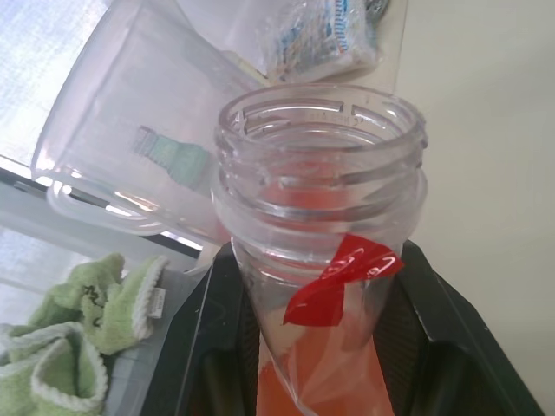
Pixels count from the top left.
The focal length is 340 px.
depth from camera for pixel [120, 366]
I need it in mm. 258 millimeters
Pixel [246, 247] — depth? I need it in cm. 6.7 centimeters
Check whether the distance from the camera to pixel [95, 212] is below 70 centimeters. yes
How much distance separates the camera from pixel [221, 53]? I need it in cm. 31.0 centimeters
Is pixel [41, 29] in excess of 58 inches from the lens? no
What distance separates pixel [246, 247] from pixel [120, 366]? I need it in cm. 24.7 centimeters
